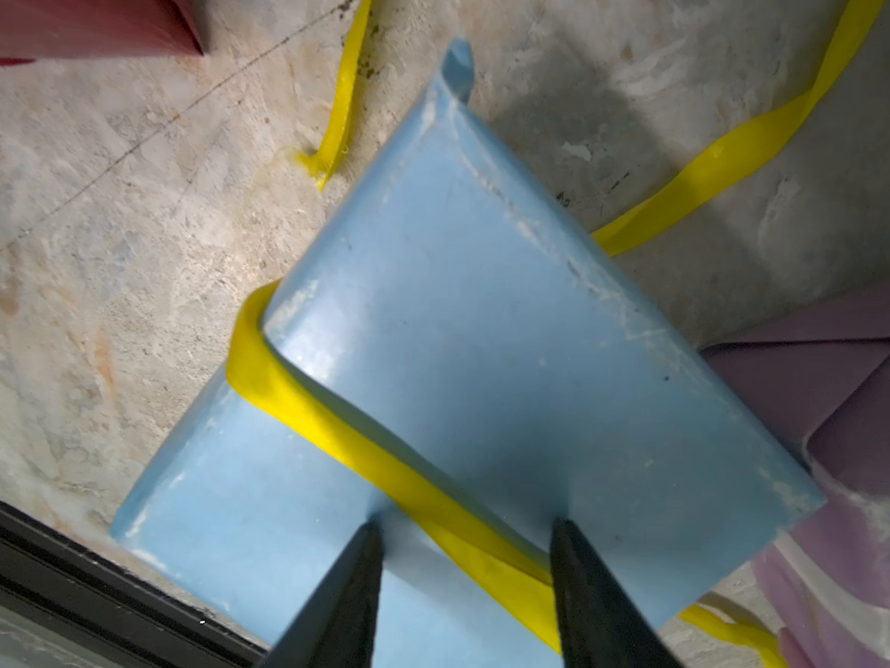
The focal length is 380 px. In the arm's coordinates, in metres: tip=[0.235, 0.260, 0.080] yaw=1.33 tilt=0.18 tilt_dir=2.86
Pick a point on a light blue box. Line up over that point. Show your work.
Light blue box: at (492, 342)
Spot straight below the gripper: (459, 542)
Error right in the picture ~ 0.006 m
Error up in the picture ~ 0.050 m
Picture right, in the arm's axes = (cos(yaw), sin(yaw)) = (cos(1.33), sin(1.33)) = (0.238, 0.971)
Picture up, in the arm's axes = (-sin(yaw), cos(yaw)) = (-0.971, 0.238)
Move = error right * picture right + error up * picture up = 0.006 * (0.238, 0.971) + 0.050 * (-0.971, 0.238) = (-0.047, 0.018) m
Goal = tip + move = (0.235, 0.260) + (-0.047, 0.018) = (0.188, 0.278) m
Distance to move = sqrt((-0.047)**2 + 0.018**2) = 0.050 m
Lined up before the move (within 0.02 m)? 0.050 >= 0.02, so no
